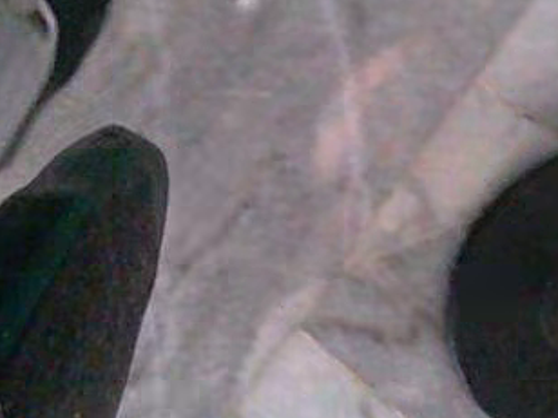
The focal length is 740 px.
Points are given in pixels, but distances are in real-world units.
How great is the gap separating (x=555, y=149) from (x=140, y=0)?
399mm

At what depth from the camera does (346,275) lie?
0.680 metres

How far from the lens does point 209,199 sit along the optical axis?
64.5cm

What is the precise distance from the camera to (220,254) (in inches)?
25.96

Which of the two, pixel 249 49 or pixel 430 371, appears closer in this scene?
pixel 249 49

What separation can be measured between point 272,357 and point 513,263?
0.776 feet

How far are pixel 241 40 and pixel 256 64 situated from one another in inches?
0.92

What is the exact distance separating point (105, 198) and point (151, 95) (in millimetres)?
550

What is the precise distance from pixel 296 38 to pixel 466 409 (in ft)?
1.304

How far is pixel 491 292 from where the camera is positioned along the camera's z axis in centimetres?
68.1

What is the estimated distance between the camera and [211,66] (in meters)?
0.615

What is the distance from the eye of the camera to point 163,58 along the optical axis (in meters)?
0.608

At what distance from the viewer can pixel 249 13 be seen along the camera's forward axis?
0.606 meters

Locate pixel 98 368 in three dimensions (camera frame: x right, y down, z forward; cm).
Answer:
(-1.9, 1.6, 8.2)

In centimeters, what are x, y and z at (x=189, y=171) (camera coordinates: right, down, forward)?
(-7.5, -3.3, 63.7)

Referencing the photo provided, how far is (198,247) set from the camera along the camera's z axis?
2.149 feet

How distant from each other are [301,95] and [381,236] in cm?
15.0

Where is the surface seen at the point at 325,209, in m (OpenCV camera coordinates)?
(0.042, -0.001, 0.661)

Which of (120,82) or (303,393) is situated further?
(303,393)

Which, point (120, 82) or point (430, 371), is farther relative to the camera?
point (430, 371)

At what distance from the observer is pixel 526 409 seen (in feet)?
2.350
